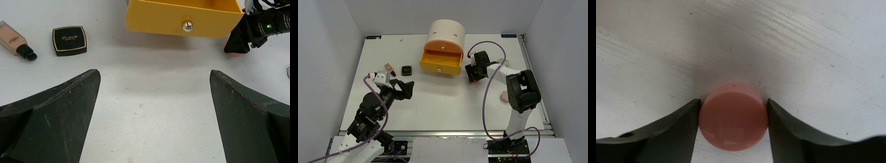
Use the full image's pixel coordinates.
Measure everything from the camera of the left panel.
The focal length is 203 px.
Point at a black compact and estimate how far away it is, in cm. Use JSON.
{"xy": [69, 40], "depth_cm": 43.2}
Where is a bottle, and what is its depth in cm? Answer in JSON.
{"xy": [15, 40], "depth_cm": 38.7}
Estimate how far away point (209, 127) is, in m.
0.43
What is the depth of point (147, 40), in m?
0.51
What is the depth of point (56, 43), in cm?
42.1
